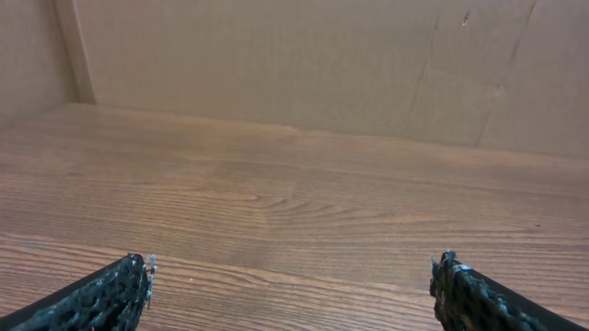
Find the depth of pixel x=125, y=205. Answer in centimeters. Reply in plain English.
The z-distance from the camera to pixel x=125, y=205 is 37.0 cm.
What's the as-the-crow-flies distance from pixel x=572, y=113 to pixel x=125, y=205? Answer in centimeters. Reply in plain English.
distance from pixel x=572, y=113 to pixel x=125, y=205 is roughly 76.8 cm
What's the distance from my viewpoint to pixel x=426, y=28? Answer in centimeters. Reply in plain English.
The estimated depth of pixel x=426, y=28 from the camera is 51.7 cm.
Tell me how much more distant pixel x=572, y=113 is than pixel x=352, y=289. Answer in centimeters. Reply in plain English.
Compared with pixel x=352, y=289, pixel x=572, y=113 is farther from the lens by 26.5 cm.
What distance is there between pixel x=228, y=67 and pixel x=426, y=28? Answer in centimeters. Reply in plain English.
In the real scene, pixel x=228, y=67 and pixel x=426, y=28 are separated by 36.9 cm, point to point.
